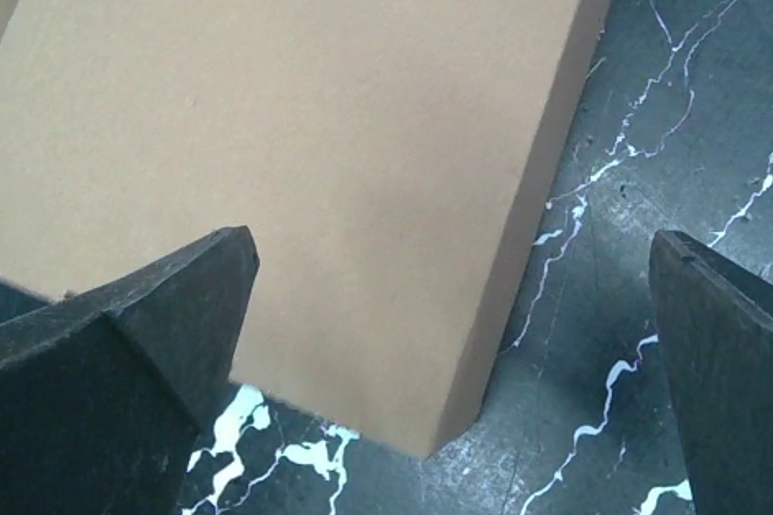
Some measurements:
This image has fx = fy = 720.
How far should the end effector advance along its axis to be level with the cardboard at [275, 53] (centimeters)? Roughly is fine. 8 centimeters
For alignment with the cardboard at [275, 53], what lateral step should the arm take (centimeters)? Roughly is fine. 5 centimeters to the left
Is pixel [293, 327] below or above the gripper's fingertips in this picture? below
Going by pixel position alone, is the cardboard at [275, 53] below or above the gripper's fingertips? above
